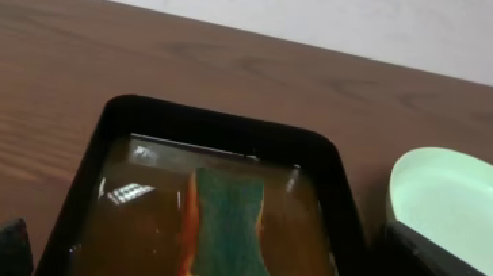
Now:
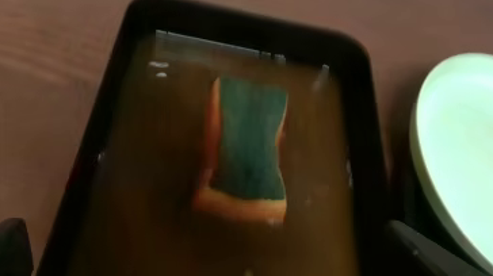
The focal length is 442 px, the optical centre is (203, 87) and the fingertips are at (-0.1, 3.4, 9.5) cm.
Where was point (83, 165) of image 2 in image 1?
[54, 256]
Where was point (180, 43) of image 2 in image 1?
[155, 145]
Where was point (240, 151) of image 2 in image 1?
[220, 239]
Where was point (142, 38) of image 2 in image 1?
[116, 140]
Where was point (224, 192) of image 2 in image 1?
out of view
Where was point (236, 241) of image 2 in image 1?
out of view
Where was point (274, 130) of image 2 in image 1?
[253, 218]
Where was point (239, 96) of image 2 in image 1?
[216, 185]
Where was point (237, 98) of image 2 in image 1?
[215, 186]
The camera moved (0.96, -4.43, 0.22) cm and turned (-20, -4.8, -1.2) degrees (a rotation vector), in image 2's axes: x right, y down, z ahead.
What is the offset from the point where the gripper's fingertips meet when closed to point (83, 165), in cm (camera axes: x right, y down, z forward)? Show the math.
In image 1: (54, 256)
Lens distortion: small
Without the rotation = (54, 256) rotated by (20, 4.8, 1.2) degrees = (101, 90)
Disparity in y = 90 - 165 = -75 px
Pixels from centre = 90 - 87 = 3 px
Depth = (focal length * move down - pixels from centre * move ahead) / disparity = (442 * (-4.43) - 3 * 0.22) / (-75) = (-1958.06 - 0.66) / (-75) = -1958.72 / (-75) = 26.1 cm
Right of the camera = (x - centre x) * depth / focal length = (83 - 203) * 26.1 / 442 = -7.1 cm
Down from the camera = (y - centre y) * depth / focal length = (165 - 87) * 26.1 / 442 = 4.6 cm
Offset = (right, down, depth) - fingertips = (-7.1, 4.6, 26.1) - (-0.1, 3.4, 9.5) = (-7.0, 1.2, 16.6) cm
Is that point where the fingertips would close? no
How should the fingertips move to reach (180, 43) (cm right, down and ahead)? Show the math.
In image 1: (155, 145)
Lens distortion: small
Without the rotation = (155, 145) rotated by (20, 4.8, 1.2) degrees = (193, -12)
Disparity in y = -12 - 43 = -55 px
Pixels from centre = -12 - 87 = -99 px
Depth = (focal length * move down - pixels from centre * move ahead) / disparity = (442 * (-4.43) - (-99) * 0.22) / (-55) = (-1958.06 - (-21.78)) / (-55) = -1936.28 / (-55) = 35.2 cm
Right of the camera = (x - centre x) * depth / focal length = (180 - 203) * 35.2 / 442 = -1.8 cm
Down from the camera = (y - centre y) * depth / focal length = (43 - 87) * 35.2 / 442 = -3.5 cm
Offset = (right, down, depth) - fingertips = (-1.8, -3.5, 35.2) - (-0.1, 3.4, 9.5) = (-1.7, -6.9, 25.7) cm
Is that point where the fingertips would close? no
